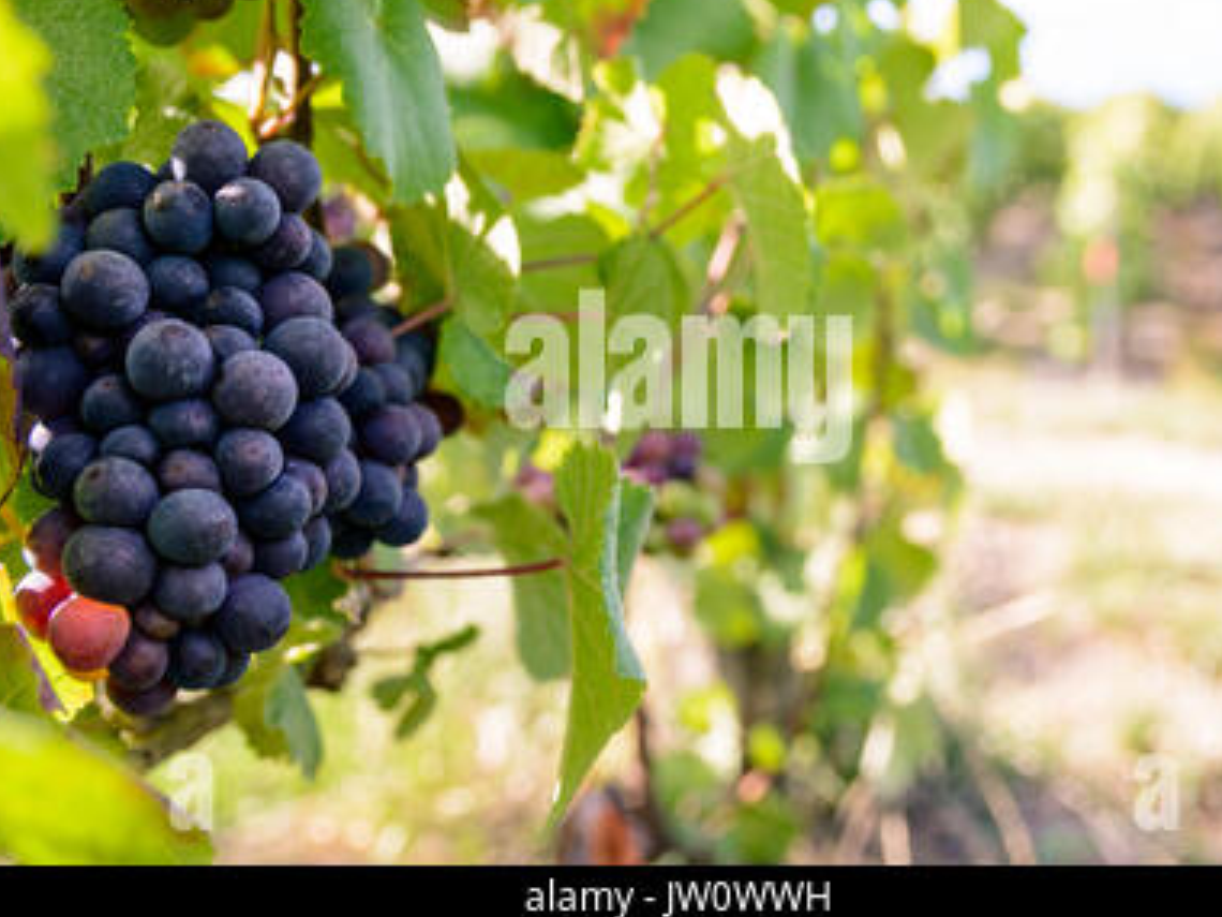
Before I go further, how long is the vine stem at column 464, row 574?
1. 0.051 m 2. 0.014 m 3. 0.027 m
-> 1.
Give me a length estimate for the grape bunch at column 181, row 413.
1. 0.158 m 2. 0.108 m 3. 0.231 m
-> 2.
Please give distance of the vine stem at column 464, row 574 from the single grape at column 110, row 564.
1. 0.033 m 2. 0.112 m 3. 0.061 m 4. 0.206 m
-> 2.
Width across the single grape at column 110, row 564, please.
-> 0.016 m
Any idea how wide the grape bunch at column 181, row 413 is?
1. 0.065 m 2. 0.044 m
-> 1.
